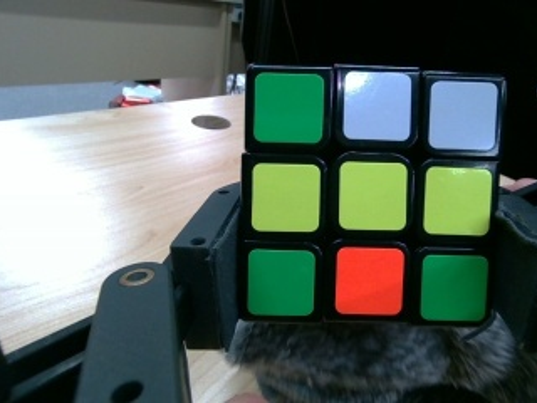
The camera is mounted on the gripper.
If you covered the half of the photo that does show the colour-tiled puzzle cube located at column 373, row 153, which half would stay visible, right or left?
(A) left (B) right
(A) left
If the camera were level and pointing due south, would the colour-tiled puzzle cube located at column 373, row 153 be toward the west or east?
(A) west (B) east
(A) west
